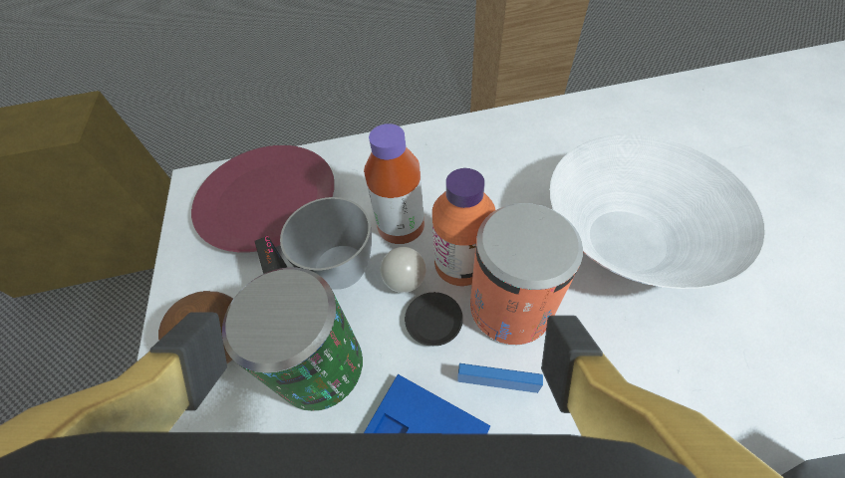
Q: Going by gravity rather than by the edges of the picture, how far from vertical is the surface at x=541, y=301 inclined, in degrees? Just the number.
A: 0
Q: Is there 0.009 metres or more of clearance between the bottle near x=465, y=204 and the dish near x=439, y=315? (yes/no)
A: Yes
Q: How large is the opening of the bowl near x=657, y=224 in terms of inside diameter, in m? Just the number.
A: 0.173
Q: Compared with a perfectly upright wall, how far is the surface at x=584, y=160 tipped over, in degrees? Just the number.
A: 37
